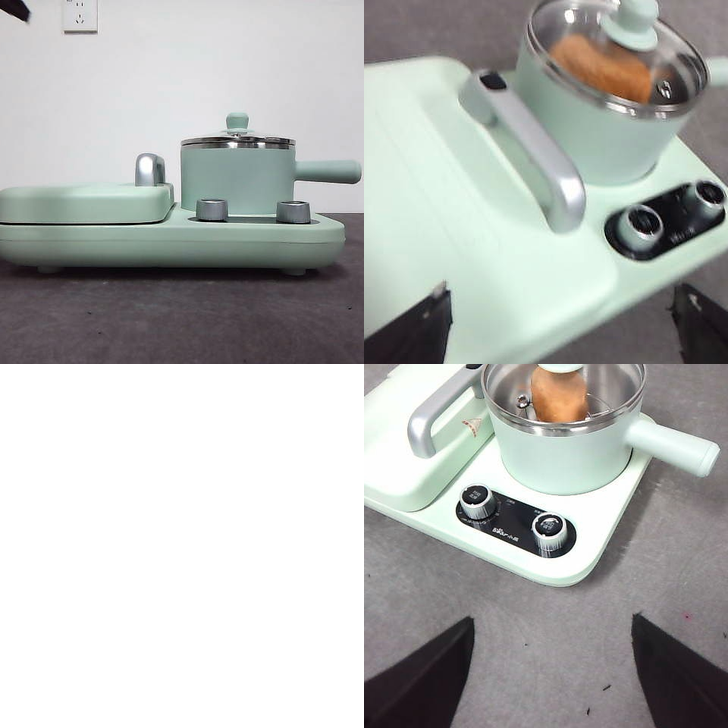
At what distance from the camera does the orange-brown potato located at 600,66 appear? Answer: About 373 millimetres.
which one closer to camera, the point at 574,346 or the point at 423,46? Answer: The point at 574,346.
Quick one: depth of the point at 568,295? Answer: About 283 millimetres.
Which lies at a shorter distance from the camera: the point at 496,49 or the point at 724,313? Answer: The point at 724,313.
